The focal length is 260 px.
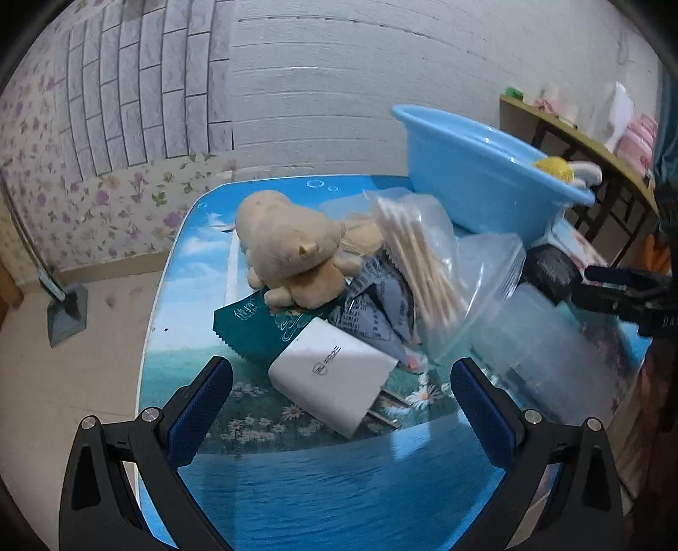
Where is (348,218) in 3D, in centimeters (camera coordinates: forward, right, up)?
(19.7, 0.6, 5.0)

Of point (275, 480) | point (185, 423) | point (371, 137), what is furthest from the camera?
point (371, 137)

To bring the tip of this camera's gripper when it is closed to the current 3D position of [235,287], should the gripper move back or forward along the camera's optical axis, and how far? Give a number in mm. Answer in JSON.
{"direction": "forward", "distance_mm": 33}

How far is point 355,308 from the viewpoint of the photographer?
0.125 m

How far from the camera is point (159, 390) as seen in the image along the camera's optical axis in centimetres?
10.7

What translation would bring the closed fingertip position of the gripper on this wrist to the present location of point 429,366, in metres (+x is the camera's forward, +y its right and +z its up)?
(0.004, 0.050, -0.011)

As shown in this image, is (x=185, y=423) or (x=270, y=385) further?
(x=270, y=385)

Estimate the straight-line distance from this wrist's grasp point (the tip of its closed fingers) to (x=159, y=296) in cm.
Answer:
13.1

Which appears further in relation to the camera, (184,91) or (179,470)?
(184,91)

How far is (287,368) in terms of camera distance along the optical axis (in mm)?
102

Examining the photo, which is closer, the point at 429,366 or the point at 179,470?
the point at 179,470

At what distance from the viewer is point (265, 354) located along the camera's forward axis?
0.117 metres

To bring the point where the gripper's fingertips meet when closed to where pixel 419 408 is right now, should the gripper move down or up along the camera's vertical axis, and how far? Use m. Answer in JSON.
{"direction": "down", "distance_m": 0.029}

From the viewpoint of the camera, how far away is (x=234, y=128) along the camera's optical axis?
1.949ft

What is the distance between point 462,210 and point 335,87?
60.6cm

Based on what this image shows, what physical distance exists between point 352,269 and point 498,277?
7.8cm

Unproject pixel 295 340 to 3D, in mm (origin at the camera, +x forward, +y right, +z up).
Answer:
(111, -20, -25)

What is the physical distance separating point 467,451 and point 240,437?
0.111m

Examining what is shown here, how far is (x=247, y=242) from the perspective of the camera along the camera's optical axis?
0.467 feet

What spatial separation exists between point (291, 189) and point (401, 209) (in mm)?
185

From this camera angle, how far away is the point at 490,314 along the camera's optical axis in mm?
126

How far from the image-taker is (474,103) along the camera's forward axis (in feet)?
2.111

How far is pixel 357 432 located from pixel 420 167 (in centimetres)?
23.4

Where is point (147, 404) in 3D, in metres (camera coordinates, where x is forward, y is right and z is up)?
(0.099, -0.103, -0.064)

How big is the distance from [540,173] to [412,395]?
6.85 inches

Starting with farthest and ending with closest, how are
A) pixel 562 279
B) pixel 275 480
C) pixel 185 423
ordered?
pixel 562 279 → pixel 275 480 → pixel 185 423

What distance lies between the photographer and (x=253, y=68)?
47.7 centimetres
